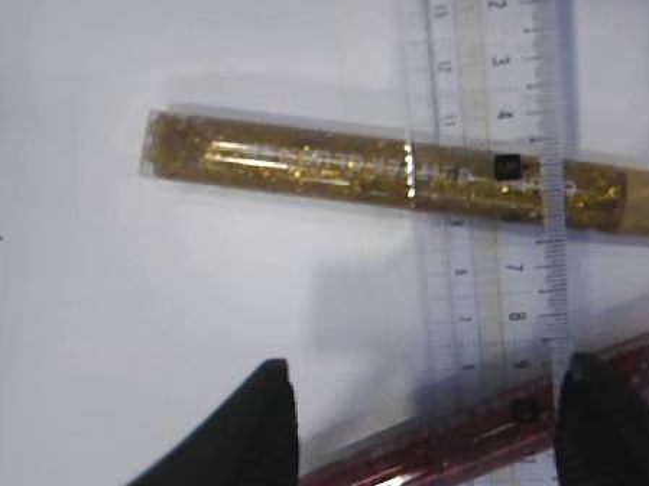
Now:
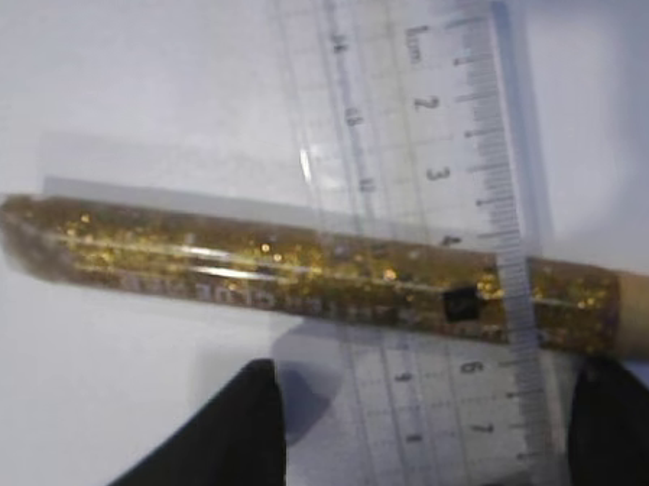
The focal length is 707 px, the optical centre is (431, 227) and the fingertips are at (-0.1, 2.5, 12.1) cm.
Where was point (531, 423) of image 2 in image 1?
[554, 289]
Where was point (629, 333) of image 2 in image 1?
[636, 217]
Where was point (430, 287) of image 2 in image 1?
[487, 179]
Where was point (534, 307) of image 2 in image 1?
[564, 198]
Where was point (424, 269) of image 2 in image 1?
[483, 165]
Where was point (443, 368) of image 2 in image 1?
[495, 246]
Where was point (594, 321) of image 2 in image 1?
[610, 208]
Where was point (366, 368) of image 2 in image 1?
[433, 250]
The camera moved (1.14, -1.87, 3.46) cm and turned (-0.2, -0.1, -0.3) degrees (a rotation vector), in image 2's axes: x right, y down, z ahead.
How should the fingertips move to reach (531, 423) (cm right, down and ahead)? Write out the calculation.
Same point in image 1: (554, 289)
Lens distortion: small
Corrected for the turn = (554, 289) rotated by (0.2, 0.1, 0.3) degrees = (555, 287)
Shift in y = 287 - 423 = -136 px
Pixels from centre = 287 - 227 = 60 px
Depth = (focal length * move down - pixels from centre * move ahead) / shift = (707 * (-1.87) - 60 * 3.46) / (-136) = (-1322.09 - 207.6) / (-136) = -1529.69 / (-136) = 11.2 cm
Right of the camera = (x - centre x) * depth / focal length = (531 - 431) * 11.2 / 707 = 1.6 cm
Down from the camera = (y - centre y) * depth / focal length = (423 - 227) * 11.2 / 707 = 3.1 cm
Offset = (right, down, depth) - fingertips = (1.6, 3.1, 11.2) - (-0.1, 2.5, 12.1) = (1.7, 0.6, -0.9) cm
Would the fingertips close on that exact spot? yes
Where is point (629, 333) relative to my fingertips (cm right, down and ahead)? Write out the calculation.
Same point in image 1: (636, 217)
Lens distortion: small
Corrected for the turn = (636, 217) rotated by (0.2, 0.1, 0.3) degrees = (637, 216)
Shift in y = 216 - 333 = -117 px
Pixels from centre = 216 - 227 = -11 px
Depth = (focal length * move down - pixels from centre * move ahead) / shift = (707 * (-1.87) - (-11) * 3.46) / (-117) = (-1322.09 - (-38.06)) / (-117) = -1284.03 / (-117) = 11.0 cm
Right of the camera = (x - centre x) * depth / focal length = (629 - 431) * 11.0 / 707 = 3.1 cm
Down from the camera = (y - centre y) * depth / focal length = (333 - 227) * 11.0 / 707 = 1.6 cm
Offset = (right, down, depth) - fingertips = (3.1, 1.6, 11.0) - (-0.1, 2.5, 12.1) = (3.2, -0.9, -1.1) cm
Would the fingertips close on that exact spot? maybe
